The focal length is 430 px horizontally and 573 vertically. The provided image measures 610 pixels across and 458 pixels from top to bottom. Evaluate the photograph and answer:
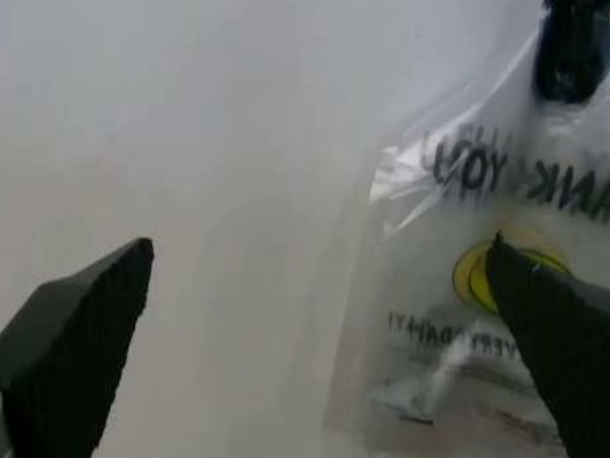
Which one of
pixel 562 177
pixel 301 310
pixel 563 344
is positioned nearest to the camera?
pixel 563 344

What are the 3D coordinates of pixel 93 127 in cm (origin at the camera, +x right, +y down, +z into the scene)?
(-23.9, -8.6, 47.3)

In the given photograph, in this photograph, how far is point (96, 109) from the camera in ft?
1.538

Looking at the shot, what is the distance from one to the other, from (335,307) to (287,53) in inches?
8.84

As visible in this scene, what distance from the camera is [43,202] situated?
1.610 ft

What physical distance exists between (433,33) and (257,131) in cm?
19.8

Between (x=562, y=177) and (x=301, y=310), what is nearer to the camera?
(x=562, y=177)

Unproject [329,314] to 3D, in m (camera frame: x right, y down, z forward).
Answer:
(0.029, 0.077, 0.517)

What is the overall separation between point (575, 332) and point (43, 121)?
1.736 feet

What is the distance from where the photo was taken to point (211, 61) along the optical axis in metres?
0.459

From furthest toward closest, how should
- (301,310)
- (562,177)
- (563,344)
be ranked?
(301,310) → (562,177) → (563,344)

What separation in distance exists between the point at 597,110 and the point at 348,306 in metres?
0.278

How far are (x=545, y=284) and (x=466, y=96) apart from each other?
0.370 metres

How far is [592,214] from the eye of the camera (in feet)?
1.431

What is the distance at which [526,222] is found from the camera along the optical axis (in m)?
0.458

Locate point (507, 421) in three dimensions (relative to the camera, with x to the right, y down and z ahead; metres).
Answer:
(0.222, 0.160, 0.477)

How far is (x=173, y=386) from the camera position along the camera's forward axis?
1.775 feet

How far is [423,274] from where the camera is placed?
1.506 ft

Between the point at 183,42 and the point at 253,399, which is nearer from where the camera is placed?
the point at 183,42

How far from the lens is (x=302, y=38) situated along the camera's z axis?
454mm

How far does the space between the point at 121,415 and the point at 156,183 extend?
9.67 inches

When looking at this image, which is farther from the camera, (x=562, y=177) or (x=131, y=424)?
(x=131, y=424)

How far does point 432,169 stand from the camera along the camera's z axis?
437mm
